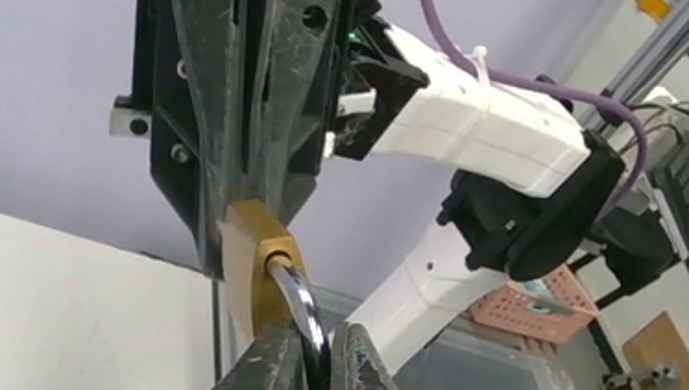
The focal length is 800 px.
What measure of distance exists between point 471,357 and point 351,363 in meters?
1.051

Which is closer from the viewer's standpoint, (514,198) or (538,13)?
(514,198)

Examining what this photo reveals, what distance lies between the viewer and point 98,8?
0.789 metres

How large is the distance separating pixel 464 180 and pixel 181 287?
44.3 cm

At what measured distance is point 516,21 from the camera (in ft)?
3.108

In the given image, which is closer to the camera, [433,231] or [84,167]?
[433,231]

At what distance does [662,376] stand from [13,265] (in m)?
2.530

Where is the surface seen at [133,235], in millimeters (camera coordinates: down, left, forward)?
(50, 254, 969)

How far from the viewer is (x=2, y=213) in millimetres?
917

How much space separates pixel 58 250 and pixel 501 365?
0.638 m

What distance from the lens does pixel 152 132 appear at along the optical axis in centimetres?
26.9

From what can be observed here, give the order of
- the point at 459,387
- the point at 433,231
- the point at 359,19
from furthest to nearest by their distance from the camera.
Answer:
the point at 459,387, the point at 433,231, the point at 359,19

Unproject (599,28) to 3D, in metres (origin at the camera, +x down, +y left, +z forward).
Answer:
(-0.199, -0.308, 0.976)

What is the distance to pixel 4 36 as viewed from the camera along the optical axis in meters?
0.792

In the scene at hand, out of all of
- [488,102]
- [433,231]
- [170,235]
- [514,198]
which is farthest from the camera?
[170,235]

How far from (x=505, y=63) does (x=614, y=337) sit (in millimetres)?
2386

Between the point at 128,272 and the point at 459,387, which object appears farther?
the point at 459,387

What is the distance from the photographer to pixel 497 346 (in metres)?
1.187

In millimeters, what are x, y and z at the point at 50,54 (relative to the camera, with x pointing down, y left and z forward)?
(-139, 293, 810)

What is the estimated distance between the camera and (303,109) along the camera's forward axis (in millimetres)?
259

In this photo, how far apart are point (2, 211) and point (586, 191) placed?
26.37 inches

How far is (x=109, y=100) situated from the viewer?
0.853 metres

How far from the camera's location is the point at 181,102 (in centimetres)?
26.0
